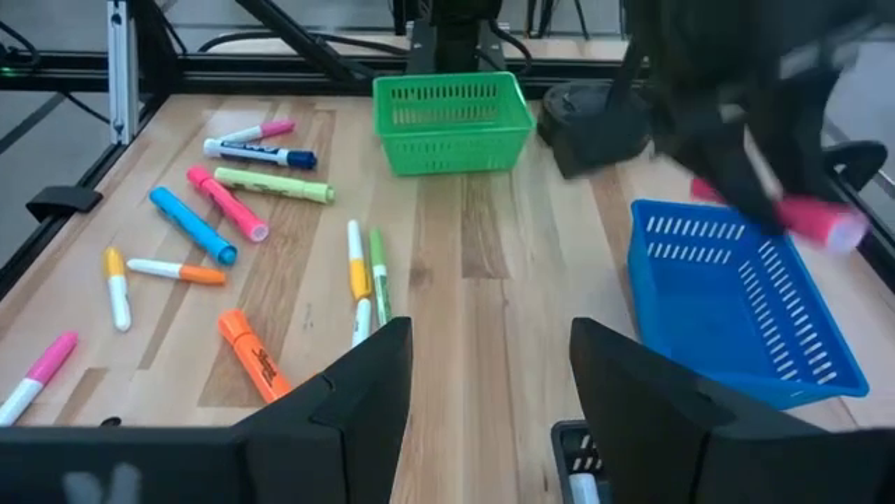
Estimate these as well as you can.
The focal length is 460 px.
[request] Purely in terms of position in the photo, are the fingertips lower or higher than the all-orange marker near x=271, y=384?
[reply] higher
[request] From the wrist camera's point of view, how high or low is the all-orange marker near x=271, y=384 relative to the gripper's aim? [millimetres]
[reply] down by 126 mm
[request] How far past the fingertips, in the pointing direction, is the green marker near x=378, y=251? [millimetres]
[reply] 263 mm
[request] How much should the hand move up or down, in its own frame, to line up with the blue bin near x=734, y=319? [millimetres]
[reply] down by 116 mm
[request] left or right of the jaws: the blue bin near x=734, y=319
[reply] right
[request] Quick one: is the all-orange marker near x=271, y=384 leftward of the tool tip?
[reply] yes
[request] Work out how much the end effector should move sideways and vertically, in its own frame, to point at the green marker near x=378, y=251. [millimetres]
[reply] left by 70 mm, down by 77 mm
